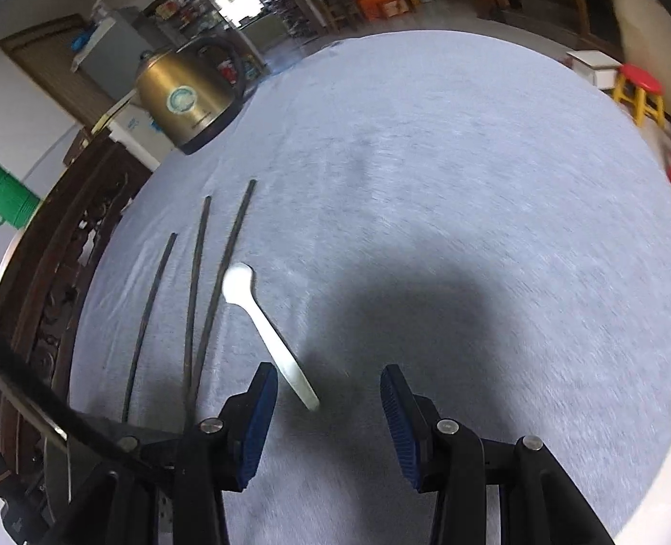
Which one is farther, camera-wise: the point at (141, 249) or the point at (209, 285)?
The point at (141, 249).
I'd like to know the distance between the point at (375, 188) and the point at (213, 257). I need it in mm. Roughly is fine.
156 millimeters.
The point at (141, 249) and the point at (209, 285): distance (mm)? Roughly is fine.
225 millimeters.
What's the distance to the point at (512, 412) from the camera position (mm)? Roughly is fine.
101 millimeters.
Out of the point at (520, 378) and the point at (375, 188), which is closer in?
The point at (520, 378).
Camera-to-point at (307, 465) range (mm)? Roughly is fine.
127 millimeters.
